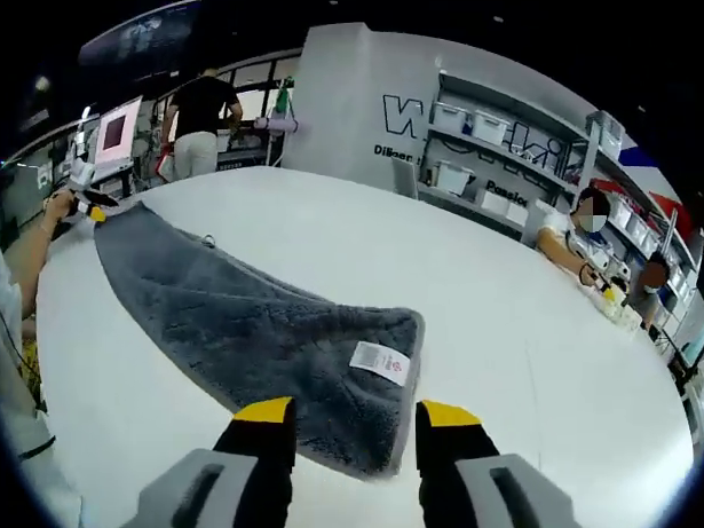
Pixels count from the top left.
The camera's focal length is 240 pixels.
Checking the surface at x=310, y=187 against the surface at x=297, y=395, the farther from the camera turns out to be the surface at x=310, y=187.
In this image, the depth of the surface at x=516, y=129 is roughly 1.820 metres.
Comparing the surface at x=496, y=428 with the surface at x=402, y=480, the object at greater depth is the surface at x=496, y=428.
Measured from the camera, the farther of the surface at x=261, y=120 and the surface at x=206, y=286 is the surface at x=261, y=120.
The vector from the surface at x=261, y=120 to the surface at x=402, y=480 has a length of 2.588 metres.
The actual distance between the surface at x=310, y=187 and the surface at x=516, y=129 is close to 2.416 metres.
